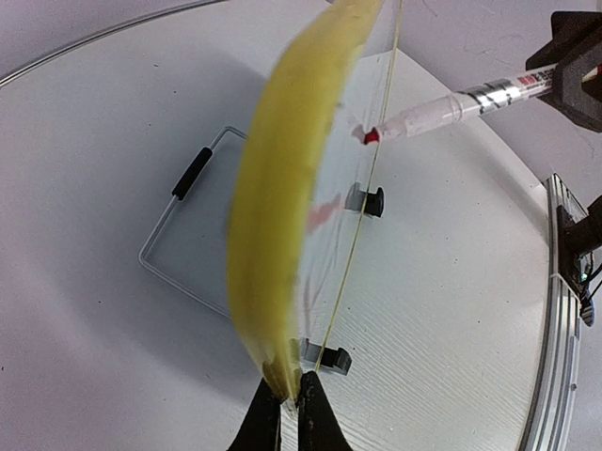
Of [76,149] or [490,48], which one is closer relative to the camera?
[76,149]

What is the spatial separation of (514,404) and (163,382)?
14.22 inches

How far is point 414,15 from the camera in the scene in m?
0.540

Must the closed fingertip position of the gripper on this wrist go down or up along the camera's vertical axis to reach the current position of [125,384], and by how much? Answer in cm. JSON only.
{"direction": "down", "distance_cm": 5.6}

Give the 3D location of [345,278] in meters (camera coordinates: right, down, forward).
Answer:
(0.045, 0.050, 0.268)

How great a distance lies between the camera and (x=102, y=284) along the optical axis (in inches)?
7.75

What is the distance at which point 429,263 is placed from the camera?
31.2 cm

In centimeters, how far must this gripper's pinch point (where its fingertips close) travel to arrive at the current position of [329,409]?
2.5

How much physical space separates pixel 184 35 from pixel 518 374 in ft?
1.986

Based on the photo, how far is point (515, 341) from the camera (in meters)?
0.304

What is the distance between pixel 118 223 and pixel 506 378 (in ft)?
1.368

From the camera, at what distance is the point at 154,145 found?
10.56 inches

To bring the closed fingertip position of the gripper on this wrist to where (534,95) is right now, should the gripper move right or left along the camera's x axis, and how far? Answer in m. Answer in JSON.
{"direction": "right", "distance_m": 0.090}

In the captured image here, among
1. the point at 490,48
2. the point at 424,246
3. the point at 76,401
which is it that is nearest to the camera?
the point at 76,401

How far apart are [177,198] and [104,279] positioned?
0.088 m

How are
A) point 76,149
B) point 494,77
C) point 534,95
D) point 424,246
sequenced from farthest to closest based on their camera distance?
1. point 494,77
2. point 424,246
3. point 76,149
4. point 534,95

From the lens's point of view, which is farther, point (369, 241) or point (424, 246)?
point (424, 246)

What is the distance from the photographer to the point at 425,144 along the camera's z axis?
42.1cm

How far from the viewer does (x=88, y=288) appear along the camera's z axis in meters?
0.191

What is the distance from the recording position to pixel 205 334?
0.682ft

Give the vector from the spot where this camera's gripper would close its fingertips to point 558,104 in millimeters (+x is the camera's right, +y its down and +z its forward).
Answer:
(112, -100, 3)

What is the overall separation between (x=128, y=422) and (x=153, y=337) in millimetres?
62

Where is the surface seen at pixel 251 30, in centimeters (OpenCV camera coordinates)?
(-6.2, -28.6, 42.5)

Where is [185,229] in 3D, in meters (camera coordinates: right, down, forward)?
(-0.084, 0.008, 0.241)

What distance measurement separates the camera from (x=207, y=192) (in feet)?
0.865

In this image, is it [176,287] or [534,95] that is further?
[176,287]

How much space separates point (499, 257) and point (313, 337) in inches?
11.62
